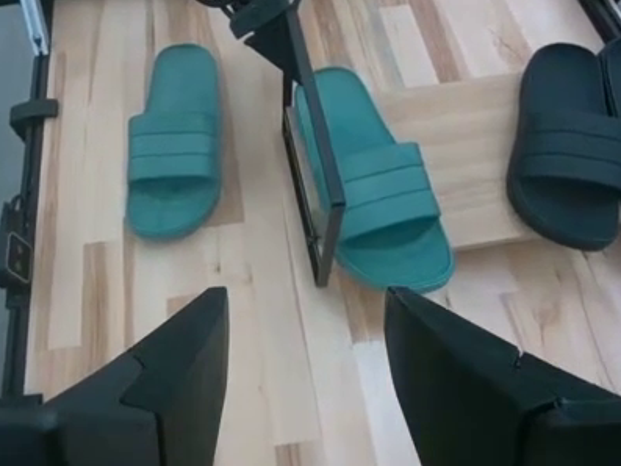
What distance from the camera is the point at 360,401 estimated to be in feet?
1.57

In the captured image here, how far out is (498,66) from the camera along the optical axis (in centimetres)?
66.1

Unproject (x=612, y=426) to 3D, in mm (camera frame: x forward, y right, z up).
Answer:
(50, 28, -18)

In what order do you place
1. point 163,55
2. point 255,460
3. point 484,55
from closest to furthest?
point 255,460
point 163,55
point 484,55

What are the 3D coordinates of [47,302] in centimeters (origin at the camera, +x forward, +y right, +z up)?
(50.4, -27.3, -7.2)

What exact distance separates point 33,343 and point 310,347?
27.7 cm

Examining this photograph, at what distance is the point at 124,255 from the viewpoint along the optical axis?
0.53 m

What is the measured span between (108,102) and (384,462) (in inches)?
20.13

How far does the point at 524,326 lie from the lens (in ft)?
1.70

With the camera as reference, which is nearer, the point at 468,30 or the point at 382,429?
the point at 382,429

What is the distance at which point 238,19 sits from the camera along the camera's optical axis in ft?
1.48

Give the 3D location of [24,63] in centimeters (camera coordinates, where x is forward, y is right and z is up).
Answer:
(65.9, -39.7, 23.5)

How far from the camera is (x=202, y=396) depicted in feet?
0.26

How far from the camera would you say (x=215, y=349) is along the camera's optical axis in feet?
0.28

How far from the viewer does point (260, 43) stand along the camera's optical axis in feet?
1.53

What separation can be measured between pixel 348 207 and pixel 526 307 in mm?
218

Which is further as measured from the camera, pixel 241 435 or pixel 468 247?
pixel 468 247

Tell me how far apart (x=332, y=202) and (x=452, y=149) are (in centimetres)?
23.7

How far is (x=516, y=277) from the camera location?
1.769ft

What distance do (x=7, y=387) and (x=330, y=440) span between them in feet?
1.02

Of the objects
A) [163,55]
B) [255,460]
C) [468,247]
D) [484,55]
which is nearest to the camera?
[255,460]

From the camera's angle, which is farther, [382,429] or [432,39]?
[432,39]

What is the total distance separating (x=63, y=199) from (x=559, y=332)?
1.771ft
